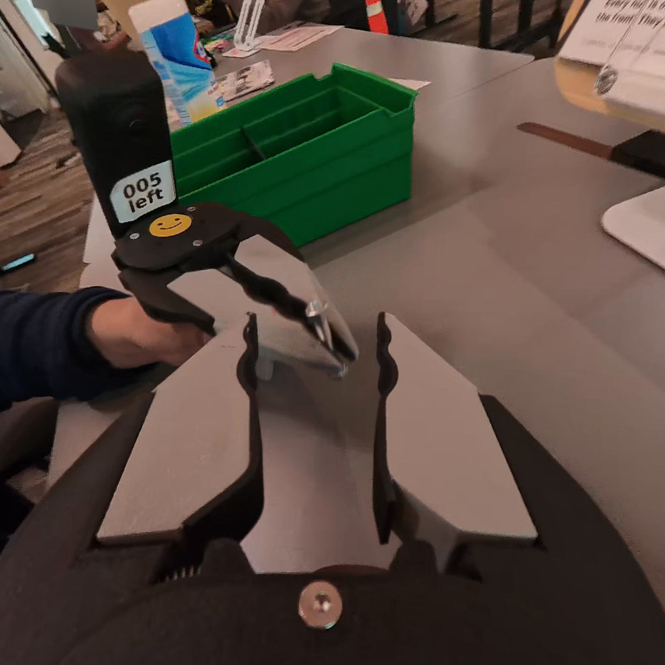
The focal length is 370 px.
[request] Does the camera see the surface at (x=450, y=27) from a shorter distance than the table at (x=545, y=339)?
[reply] no
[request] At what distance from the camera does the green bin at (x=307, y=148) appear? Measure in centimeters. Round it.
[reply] about 34 centimeters
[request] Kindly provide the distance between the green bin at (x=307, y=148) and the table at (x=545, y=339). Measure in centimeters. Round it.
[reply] about 25 centimeters
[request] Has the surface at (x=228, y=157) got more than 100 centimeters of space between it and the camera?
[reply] no
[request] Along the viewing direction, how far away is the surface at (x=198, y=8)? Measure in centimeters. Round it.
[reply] about 334 centimeters
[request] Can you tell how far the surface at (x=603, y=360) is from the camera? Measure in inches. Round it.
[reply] about 9 inches
